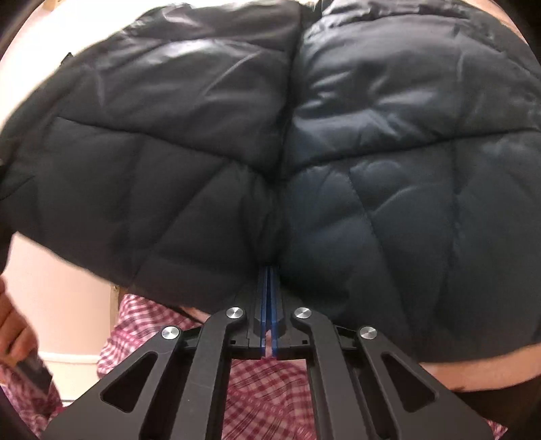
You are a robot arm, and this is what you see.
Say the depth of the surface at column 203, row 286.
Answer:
About 11.0 centimetres.
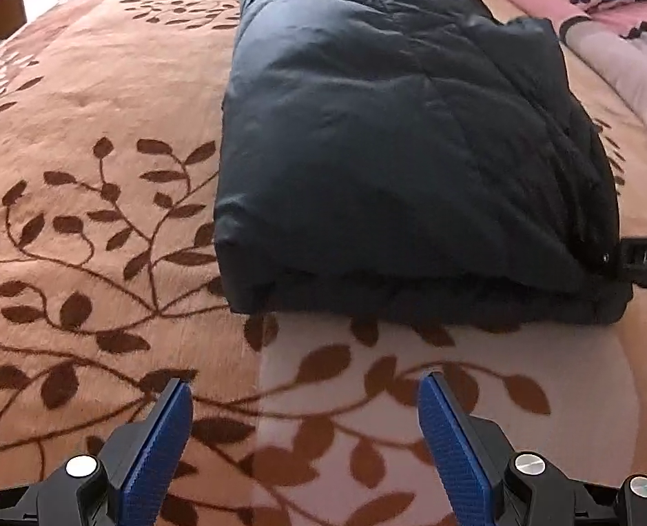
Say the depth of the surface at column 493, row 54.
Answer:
About 21.5 centimetres.
